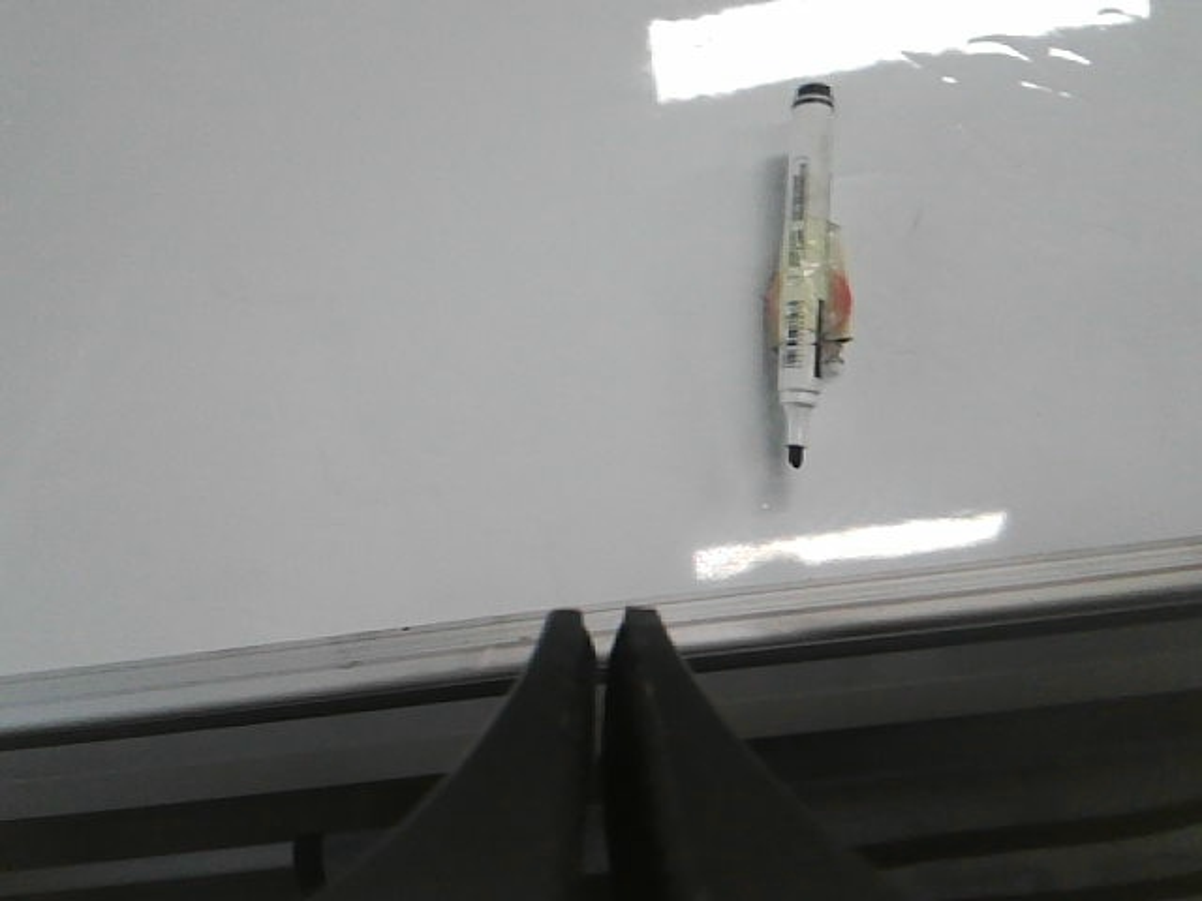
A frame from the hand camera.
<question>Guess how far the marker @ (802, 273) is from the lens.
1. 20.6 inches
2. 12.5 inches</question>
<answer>2</answer>
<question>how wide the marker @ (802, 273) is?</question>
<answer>0.7 inches</answer>
